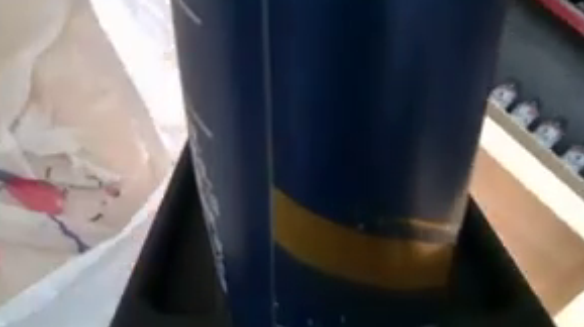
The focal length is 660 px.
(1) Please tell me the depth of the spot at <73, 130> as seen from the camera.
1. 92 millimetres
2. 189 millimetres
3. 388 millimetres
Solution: 3.
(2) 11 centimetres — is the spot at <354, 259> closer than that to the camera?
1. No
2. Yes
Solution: 2.
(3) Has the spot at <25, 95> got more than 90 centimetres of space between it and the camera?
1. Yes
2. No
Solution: 2.
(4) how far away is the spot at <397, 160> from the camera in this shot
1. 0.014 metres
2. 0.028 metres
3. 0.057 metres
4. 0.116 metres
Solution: 3.
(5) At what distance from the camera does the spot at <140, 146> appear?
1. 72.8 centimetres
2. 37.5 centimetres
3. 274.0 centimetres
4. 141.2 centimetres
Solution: 2.
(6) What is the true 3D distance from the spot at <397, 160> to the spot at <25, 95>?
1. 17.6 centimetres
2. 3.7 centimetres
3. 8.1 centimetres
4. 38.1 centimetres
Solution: 4.
